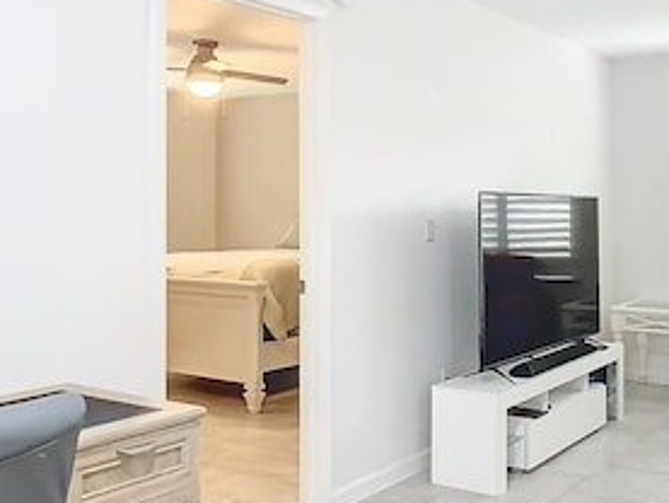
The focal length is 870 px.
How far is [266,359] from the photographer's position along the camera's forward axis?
5.72 meters

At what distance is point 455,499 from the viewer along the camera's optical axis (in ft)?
12.7

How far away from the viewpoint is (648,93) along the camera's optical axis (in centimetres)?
621

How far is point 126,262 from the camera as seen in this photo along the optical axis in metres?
2.88

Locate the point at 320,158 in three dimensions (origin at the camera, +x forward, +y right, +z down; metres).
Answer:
(3.69, -0.05, -0.40)

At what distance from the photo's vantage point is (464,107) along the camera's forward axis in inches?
181

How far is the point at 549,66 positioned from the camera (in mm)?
5475

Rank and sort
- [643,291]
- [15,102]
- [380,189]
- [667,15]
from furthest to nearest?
[643,291] → [667,15] → [380,189] → [15,102]

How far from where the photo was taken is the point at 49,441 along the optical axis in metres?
1.73

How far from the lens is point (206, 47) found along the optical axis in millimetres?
6123

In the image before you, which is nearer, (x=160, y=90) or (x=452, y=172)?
(x=160, y=90)

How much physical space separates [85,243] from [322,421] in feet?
4.63

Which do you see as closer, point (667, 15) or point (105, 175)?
point (105, 175)

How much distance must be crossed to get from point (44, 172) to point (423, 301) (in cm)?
213

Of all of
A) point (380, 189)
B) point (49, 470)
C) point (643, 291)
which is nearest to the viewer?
point (49, 470)

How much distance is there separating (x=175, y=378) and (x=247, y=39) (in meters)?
2.48

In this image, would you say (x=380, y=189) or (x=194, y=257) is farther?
(x=194, y=257)

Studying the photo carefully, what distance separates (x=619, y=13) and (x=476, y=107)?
1.06m

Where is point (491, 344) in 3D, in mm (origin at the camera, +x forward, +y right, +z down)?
(4124, 764, 446)

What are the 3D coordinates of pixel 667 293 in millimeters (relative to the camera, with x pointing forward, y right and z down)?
(6163, 2473, 314)

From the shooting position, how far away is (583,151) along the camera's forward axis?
19.4 feet

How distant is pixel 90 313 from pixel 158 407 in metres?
0.53

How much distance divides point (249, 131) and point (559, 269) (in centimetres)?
507
